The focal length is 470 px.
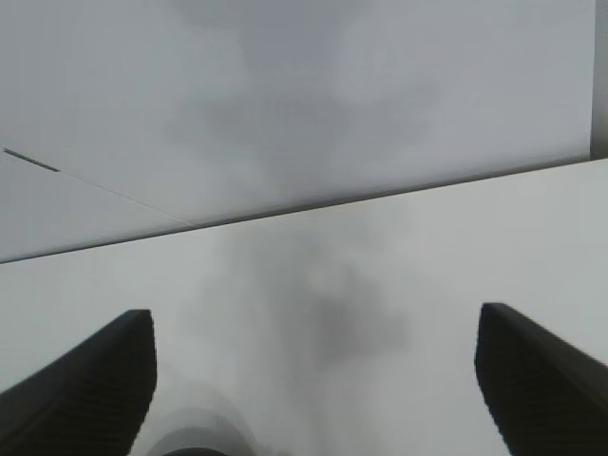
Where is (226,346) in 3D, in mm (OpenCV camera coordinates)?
(-66, 115, 407)

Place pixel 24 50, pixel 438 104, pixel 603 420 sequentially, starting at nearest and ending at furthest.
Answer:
pixel 603 420 < pixel 24 50 < pixel 438 104

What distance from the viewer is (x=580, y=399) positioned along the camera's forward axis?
74 mm

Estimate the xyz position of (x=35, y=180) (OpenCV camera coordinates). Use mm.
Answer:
(-233, -28, 416)

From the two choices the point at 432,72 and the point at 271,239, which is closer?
the point at 432,72

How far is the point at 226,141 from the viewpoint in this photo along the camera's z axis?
0.385 meters

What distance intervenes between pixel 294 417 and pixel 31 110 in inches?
11.73

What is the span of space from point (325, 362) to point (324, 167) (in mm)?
166

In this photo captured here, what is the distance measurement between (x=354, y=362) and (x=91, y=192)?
279 millimetres

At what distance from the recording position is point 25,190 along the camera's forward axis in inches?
16.90

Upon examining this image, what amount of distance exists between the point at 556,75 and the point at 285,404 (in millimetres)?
317

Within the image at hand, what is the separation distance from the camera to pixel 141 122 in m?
0.360

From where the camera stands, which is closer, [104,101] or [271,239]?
[104,101]

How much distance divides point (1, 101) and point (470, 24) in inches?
12.52

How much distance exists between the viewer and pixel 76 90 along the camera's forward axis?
0.330 m

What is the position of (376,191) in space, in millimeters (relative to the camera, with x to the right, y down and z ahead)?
(71, -20, 463)

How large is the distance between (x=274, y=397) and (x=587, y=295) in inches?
9.71

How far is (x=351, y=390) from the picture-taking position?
365 millimetres

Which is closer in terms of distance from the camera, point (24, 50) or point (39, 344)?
point (24, 50)

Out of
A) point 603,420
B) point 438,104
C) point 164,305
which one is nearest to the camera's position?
point 603,420

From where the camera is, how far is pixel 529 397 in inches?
2.99

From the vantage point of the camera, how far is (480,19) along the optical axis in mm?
298

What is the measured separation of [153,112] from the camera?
0.352 m
